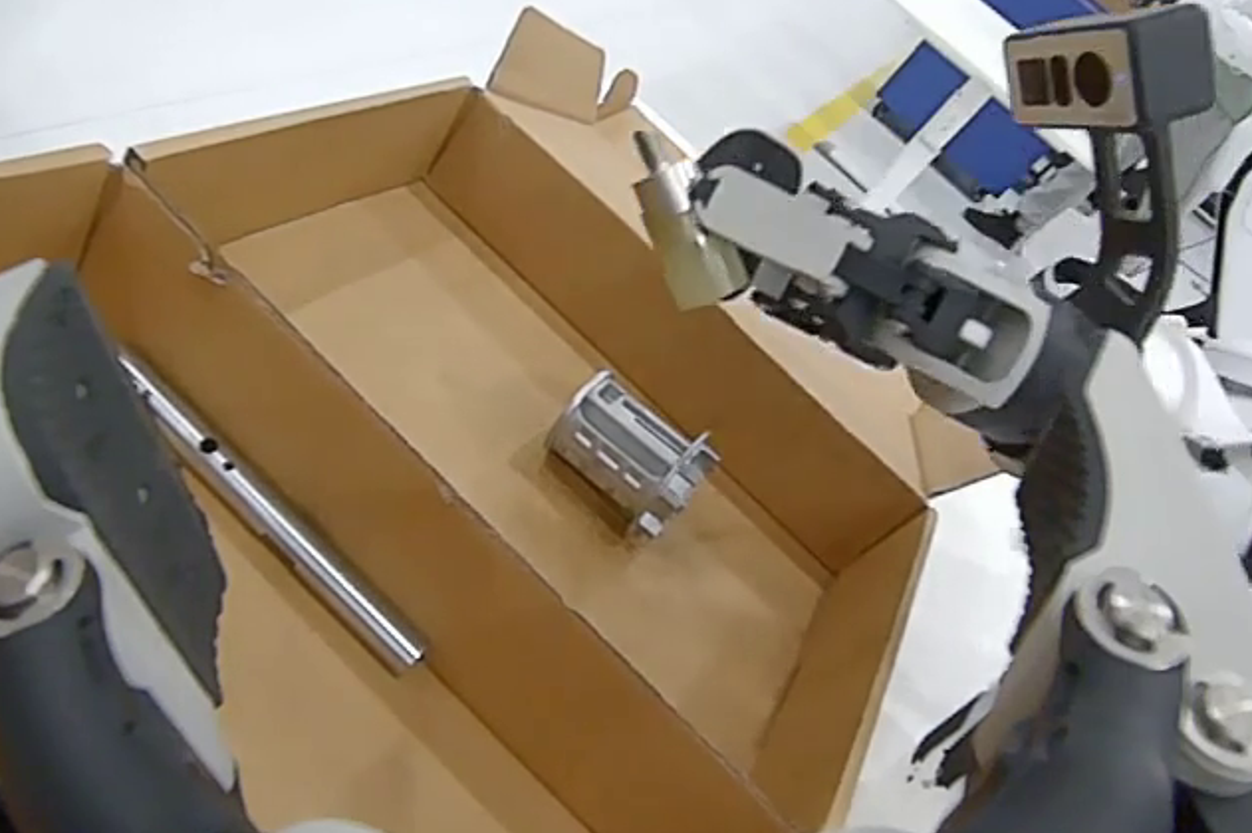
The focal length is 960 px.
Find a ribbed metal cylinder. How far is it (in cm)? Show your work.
Location: (629, 459)
Edge pixels: (563, 409), (688, 503)
Size in pixels = √((688 − 563)² + (503 − 409)²) = 156 px
Physical size ≈ 6.5 cm
Depth = focal length × physical size ÷ size in pixels = 960 × 6.5 ÷ 156 = 40.0 cm
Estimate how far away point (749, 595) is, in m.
0.433
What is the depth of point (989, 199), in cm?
336.5
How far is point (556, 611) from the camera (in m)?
0.291
